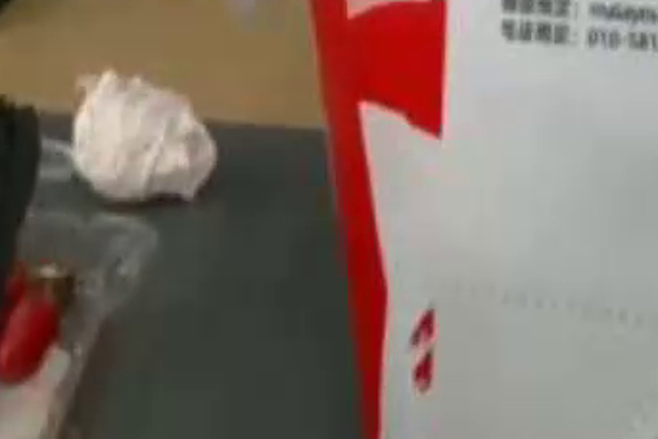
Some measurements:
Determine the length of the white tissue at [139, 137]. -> Roughly 7.9cm
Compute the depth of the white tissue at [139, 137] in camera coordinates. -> Roughly 54.4cm
